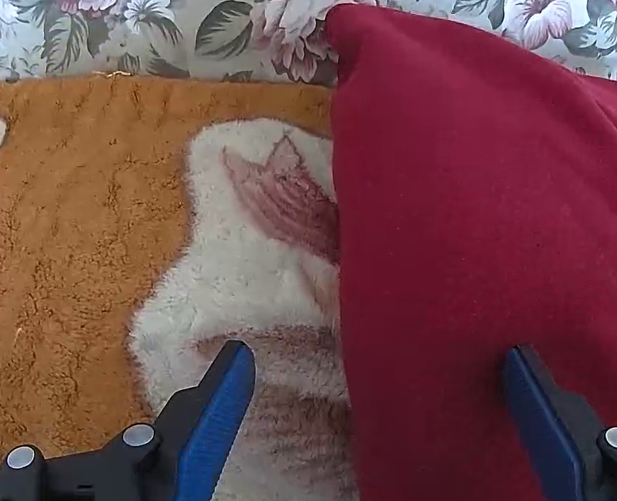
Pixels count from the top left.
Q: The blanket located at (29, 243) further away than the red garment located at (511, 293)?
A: Yes
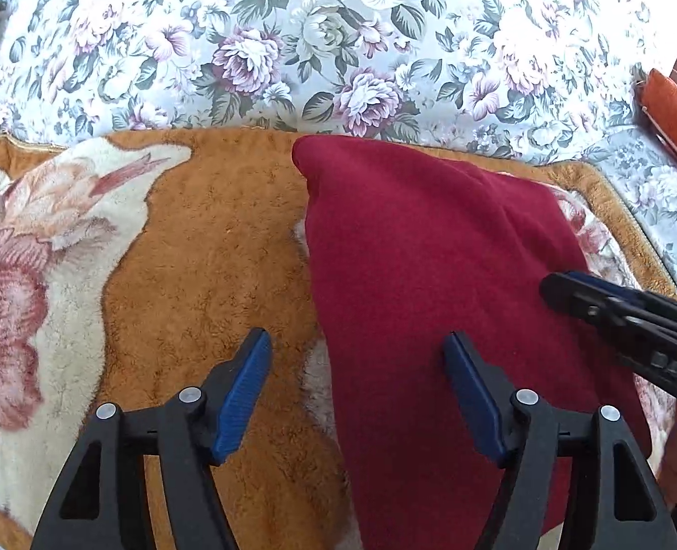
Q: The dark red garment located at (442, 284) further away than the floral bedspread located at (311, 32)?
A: No
